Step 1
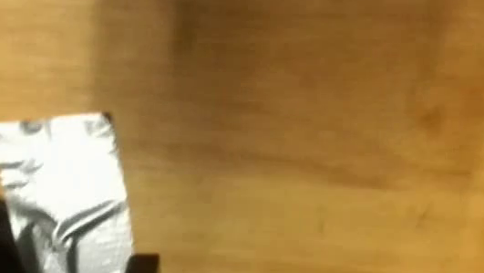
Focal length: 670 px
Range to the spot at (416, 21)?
26.8 centimetres
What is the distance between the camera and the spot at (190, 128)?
27.2 centimetres
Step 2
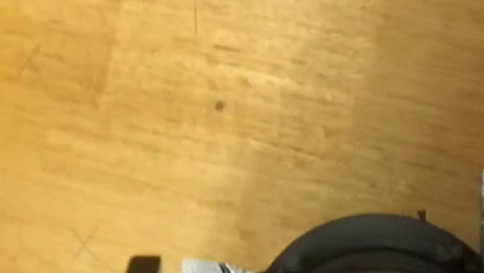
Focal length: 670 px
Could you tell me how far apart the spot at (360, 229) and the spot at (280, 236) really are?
3.3 centimetres
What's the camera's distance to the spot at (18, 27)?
30.4 centimetres
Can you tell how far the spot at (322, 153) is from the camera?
27.2 centimetres
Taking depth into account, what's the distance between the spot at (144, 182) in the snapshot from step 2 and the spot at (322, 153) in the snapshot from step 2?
7.7 centimetres
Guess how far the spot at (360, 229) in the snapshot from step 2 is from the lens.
25.8 centimetres
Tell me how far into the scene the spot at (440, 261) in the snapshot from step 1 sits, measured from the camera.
30.2 centimetres
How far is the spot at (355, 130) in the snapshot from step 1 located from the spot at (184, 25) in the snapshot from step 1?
8.3 centimetres
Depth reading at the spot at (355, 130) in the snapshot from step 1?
28.0 centimetres
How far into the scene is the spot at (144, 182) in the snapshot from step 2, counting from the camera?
28.5 centimetres
